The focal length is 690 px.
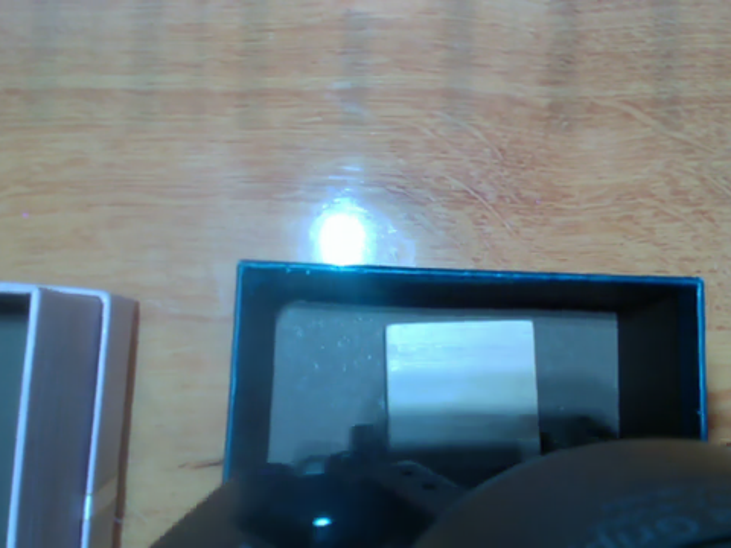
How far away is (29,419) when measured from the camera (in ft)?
0.691

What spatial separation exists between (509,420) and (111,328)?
0.151m

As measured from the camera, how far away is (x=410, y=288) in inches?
9.39

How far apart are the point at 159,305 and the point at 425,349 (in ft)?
0.403

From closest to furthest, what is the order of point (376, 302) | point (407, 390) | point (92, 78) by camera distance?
point (407, 390)
point (376, 302)
point (92, 78)

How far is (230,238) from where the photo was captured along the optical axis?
0.965 feet

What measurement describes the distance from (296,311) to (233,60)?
0.115 metres

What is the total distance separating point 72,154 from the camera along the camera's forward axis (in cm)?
29.8

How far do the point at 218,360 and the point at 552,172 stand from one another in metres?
0.163

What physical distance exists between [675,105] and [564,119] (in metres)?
0.048

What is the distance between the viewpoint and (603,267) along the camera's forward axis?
0.963 feet

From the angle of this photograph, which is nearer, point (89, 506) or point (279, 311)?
point (89, 506)

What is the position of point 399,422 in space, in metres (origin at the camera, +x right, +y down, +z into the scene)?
(0.012, 0.051, 0.235)

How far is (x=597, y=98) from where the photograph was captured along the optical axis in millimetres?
301

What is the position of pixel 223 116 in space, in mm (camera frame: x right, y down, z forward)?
(-62, -69, 300)

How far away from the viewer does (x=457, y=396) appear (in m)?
0.233

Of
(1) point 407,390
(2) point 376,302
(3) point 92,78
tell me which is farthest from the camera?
(3) point 92,78

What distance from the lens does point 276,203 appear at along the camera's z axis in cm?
29.6

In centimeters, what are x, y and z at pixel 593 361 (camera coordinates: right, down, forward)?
(9.2, 3.5, 28.1)

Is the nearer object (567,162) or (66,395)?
(66,395)

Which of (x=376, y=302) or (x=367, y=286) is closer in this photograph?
(x=367, y=286)

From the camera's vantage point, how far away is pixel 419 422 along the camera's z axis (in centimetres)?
23.4

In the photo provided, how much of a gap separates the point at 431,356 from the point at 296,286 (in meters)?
0.056
